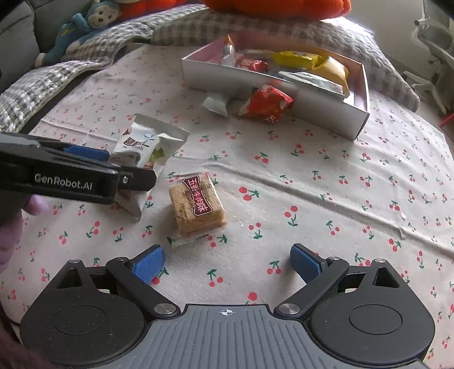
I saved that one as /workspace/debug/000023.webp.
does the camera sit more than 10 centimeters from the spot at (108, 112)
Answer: yes
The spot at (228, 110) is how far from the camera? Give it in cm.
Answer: 24.7
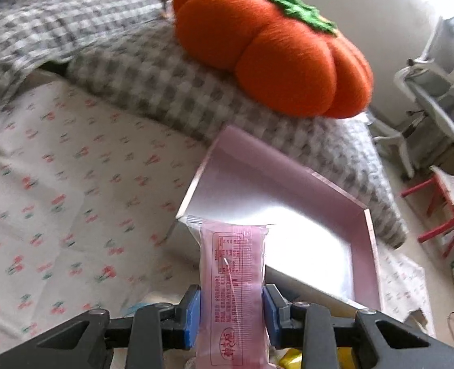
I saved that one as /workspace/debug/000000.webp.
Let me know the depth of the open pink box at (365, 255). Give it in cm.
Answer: 37.4
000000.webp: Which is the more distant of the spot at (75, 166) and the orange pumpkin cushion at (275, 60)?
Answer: orange pumpkin cushion at (275, 60)
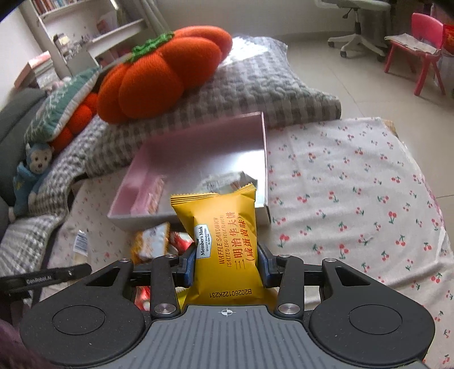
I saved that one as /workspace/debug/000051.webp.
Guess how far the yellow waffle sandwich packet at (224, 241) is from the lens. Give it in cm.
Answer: 11.5
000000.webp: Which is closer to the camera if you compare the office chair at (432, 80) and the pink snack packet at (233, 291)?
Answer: pink snack packet
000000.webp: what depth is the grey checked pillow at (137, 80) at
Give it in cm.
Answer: 37.6
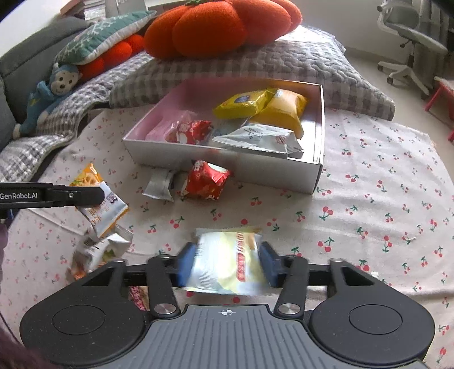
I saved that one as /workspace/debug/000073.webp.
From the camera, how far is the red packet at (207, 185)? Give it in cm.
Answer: 20.0
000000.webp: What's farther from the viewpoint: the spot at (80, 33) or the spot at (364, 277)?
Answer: spot at (80, 33)
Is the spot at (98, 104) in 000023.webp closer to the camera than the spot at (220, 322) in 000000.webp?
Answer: no
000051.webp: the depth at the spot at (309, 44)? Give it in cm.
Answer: 146.7
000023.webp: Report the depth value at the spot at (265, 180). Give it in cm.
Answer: 18.9
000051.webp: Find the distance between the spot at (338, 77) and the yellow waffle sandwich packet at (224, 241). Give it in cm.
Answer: 134.3
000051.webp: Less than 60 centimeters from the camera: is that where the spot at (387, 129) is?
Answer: yes
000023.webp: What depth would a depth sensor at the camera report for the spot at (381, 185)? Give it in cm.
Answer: 18.7
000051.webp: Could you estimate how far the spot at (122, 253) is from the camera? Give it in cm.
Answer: 32.0
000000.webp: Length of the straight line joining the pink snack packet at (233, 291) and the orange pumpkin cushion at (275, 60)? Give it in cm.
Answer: 30.8
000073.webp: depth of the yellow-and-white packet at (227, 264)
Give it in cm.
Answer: 12.4
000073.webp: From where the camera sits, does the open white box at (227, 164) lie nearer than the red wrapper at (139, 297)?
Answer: no
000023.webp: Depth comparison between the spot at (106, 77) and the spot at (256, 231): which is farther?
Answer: spot at (106, 77)
